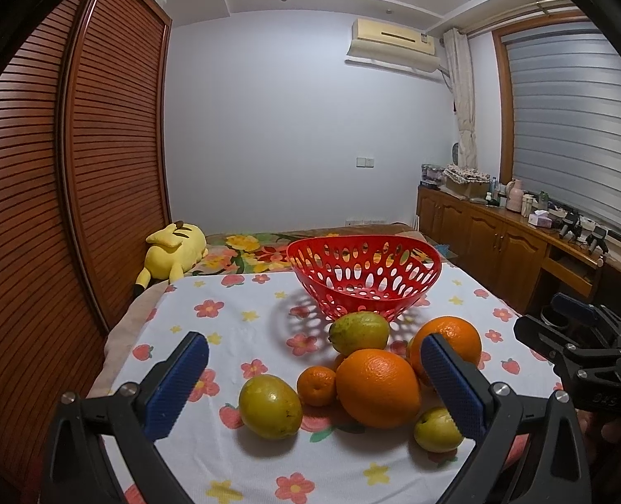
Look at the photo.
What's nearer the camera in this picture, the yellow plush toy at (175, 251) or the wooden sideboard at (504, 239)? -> the yellow plush toy
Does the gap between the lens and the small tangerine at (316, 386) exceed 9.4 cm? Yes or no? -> Yes
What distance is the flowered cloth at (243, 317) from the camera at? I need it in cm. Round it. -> The depth is 39 cm.
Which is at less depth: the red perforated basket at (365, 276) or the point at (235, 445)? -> The nearer one is the point at (235, 445).
